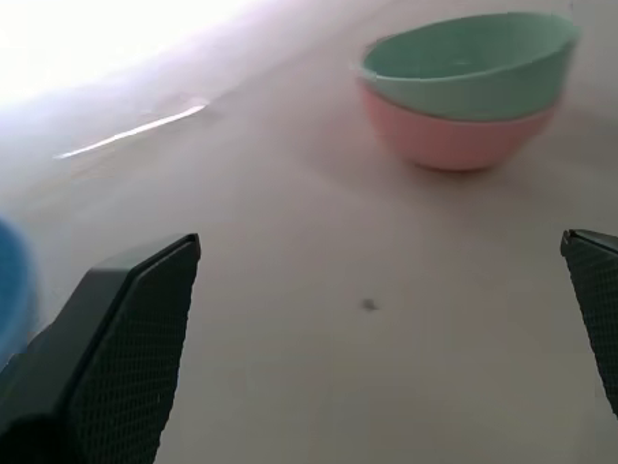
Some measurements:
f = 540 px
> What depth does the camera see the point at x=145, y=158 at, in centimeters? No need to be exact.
36
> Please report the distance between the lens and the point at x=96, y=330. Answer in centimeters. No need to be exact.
7
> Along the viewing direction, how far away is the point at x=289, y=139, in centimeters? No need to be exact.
37
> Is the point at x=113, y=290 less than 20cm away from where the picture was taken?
Yes.
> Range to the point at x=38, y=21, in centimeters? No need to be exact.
55
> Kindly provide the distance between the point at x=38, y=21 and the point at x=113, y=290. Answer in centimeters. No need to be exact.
58
